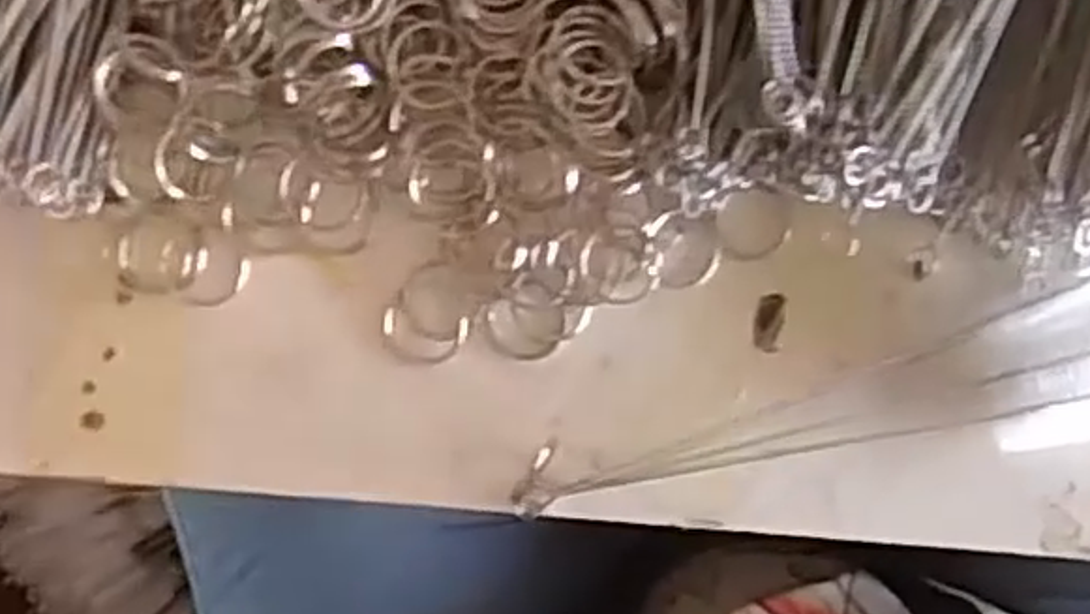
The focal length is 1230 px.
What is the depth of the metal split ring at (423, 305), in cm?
37.8
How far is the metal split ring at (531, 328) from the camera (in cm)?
38.2
